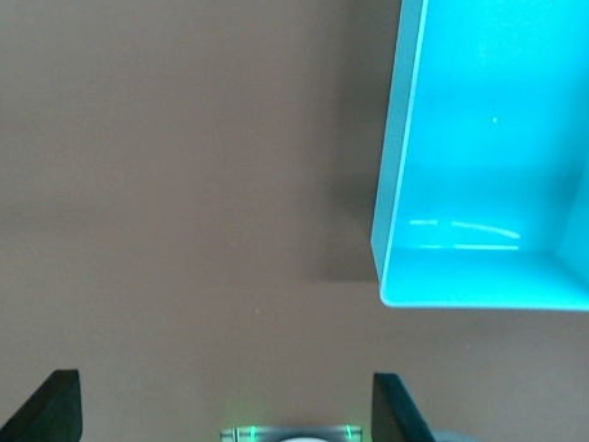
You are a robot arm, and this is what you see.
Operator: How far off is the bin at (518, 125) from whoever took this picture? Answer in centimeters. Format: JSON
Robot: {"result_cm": 52.5}
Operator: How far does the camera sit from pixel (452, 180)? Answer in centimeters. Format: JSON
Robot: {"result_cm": 54.8}
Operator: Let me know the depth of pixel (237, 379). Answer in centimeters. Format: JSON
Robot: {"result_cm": 65.6}
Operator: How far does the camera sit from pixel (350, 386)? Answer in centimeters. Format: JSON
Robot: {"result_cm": 67.0}
